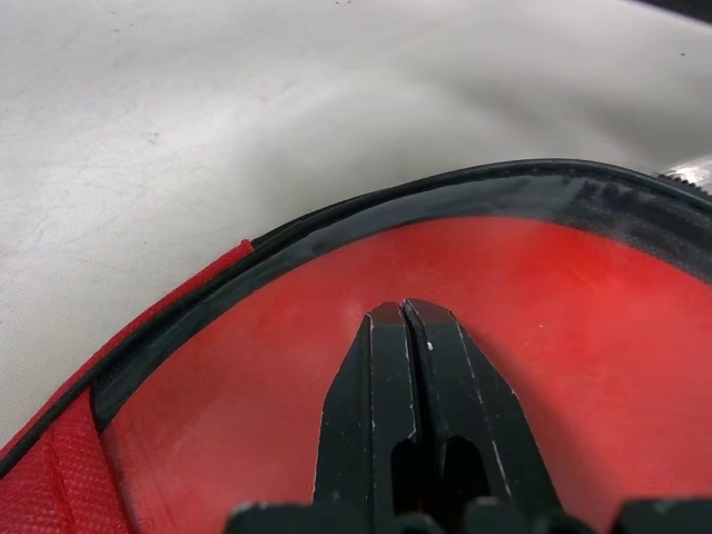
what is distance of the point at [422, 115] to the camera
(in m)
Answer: 0.180 m, roughly.
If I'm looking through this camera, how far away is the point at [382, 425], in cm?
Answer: It's about 6.3 cm away.
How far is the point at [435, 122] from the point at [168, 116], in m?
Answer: Roughly 0.111 m in a straight line.
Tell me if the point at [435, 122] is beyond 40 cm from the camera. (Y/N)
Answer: N.
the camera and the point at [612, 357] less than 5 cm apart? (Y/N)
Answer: N.
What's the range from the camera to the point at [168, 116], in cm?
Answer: Estimated at 18.3 cm.
